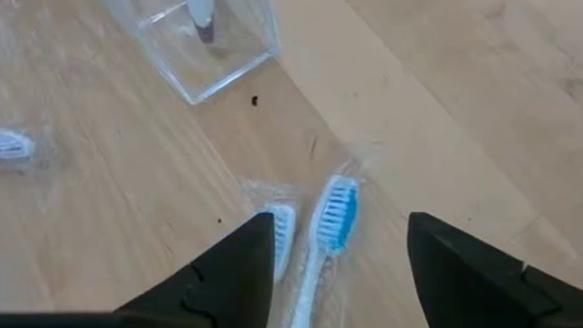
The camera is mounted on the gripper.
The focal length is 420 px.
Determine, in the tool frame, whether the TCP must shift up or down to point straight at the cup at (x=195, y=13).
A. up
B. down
A

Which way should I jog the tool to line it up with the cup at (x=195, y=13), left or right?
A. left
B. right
A

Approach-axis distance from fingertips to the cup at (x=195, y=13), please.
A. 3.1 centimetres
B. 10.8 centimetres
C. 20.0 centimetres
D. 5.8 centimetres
B

